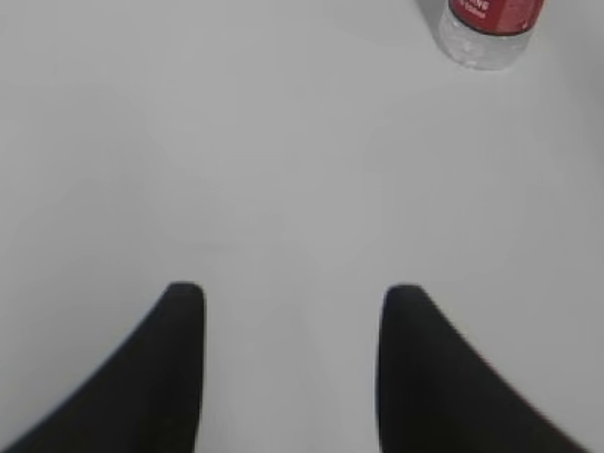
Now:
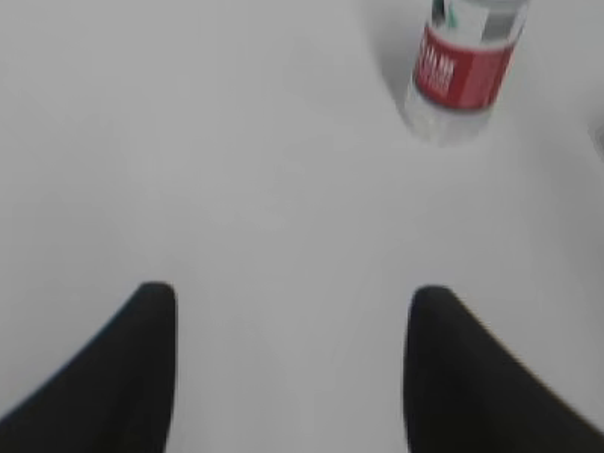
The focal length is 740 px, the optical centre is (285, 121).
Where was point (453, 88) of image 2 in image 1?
[492, 10]
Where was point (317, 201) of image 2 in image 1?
[351, 131]
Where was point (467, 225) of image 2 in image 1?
[505, 153]
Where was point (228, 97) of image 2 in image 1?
[258, 28]
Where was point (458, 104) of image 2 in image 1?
[496, 27]
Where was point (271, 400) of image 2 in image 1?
[308, 325]
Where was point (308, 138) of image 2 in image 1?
[341, 68]
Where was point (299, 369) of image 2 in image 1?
[336, 294]
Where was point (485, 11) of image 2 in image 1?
out of view
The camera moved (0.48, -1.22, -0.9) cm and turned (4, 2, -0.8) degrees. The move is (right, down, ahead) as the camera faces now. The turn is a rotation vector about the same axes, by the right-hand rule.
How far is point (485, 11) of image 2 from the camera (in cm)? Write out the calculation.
Match in image 1: out of view, so can't triangulate
Estimated depth ≈ 45.3 cm
